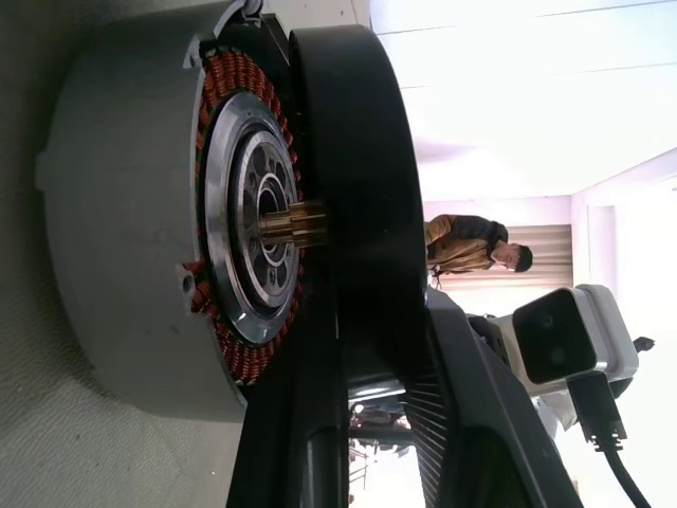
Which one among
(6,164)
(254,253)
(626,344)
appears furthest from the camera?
(626,344)

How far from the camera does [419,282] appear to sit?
0.074 metres

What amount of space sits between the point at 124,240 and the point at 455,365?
0.058m

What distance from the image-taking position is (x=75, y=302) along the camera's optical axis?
7.5 centimetres

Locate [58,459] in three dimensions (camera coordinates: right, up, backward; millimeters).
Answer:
(-55, -40, -80)

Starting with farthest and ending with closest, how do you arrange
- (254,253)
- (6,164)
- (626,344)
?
(626,344) > (254,253) > (6,164)

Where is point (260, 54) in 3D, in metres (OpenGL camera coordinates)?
(-0.023, 0.058, -0.120)

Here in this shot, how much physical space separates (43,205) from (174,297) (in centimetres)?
2.9

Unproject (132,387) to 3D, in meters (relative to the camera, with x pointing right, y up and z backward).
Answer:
(-0.044, -0.028, -0.088)

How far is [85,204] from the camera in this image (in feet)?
0.230

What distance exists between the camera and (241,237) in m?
0.095

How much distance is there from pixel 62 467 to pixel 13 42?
0.078m

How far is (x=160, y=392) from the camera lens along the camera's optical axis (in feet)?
0.284

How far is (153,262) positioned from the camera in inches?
2.79

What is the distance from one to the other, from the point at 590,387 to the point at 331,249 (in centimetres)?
19.0

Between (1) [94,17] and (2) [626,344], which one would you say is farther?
(2) [626,344]

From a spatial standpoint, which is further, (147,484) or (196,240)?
(147,484)

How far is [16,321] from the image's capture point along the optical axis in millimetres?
69

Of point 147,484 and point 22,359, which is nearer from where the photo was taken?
point 22,359

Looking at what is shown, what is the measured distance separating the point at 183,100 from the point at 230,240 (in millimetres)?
31

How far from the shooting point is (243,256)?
9.6 cm

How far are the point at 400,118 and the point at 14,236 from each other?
0.070m

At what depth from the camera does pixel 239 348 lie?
0.100 meters
